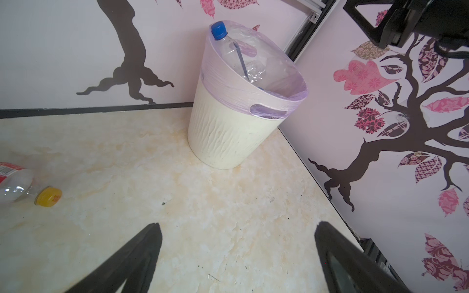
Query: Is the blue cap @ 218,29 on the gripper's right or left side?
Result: left
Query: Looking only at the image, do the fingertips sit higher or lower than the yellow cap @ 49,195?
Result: lower
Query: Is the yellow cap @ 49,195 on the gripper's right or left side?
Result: left
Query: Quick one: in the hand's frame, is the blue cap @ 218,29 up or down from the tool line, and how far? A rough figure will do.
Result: 5 in up
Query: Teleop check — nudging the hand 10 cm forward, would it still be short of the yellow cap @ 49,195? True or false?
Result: true
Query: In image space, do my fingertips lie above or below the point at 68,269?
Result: above
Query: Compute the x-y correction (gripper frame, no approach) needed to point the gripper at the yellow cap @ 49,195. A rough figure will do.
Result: 13 in left, then 5 in down
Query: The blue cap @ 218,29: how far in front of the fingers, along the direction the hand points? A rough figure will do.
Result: about 13 in
